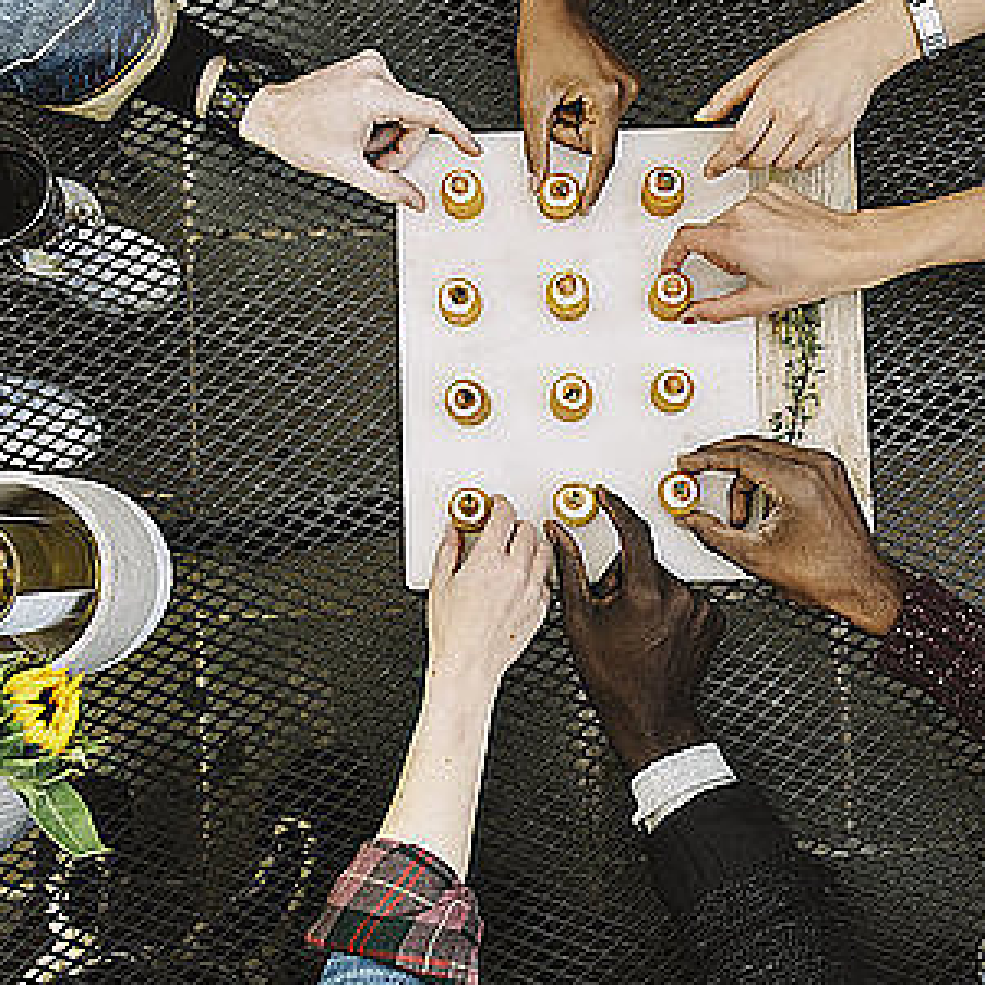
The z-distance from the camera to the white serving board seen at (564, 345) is 46.4 inches.
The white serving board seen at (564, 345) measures 11.8 inches across.
